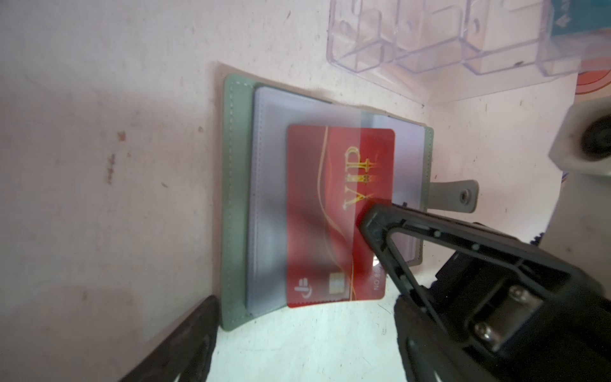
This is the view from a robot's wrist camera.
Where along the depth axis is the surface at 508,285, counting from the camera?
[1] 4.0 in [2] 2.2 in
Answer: [1]
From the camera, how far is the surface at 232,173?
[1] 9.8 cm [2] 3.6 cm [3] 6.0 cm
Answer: [1]
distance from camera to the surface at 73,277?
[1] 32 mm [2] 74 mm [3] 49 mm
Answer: [2]
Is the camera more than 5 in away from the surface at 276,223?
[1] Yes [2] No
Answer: [2]
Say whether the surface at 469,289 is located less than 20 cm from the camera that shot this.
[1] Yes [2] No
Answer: [1]
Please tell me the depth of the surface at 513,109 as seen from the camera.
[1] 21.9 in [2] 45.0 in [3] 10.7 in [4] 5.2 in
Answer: [3]
